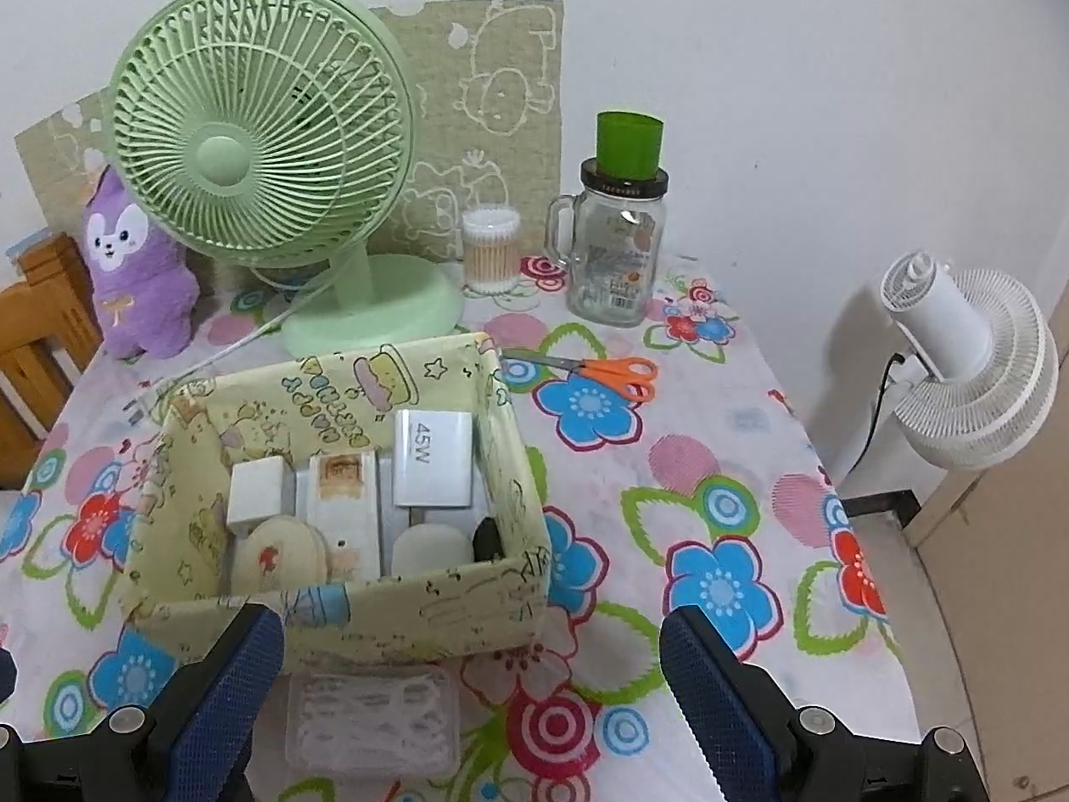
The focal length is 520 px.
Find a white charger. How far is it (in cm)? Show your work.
Pixel: (433, 441)
Edges: (433, 411), (433, 507)
Apparent size = 507 - 411 = 96 px
Actual size ≈ 5.6 cm
Distance from the camera = focal length × actual size / apparent size = 520 × 5.6 / 96 = 30.3 cm
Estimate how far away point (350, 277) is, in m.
0.429
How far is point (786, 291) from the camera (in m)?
0.579
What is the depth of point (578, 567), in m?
0.305
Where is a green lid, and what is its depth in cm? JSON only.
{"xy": [627, 138], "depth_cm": 31.8}
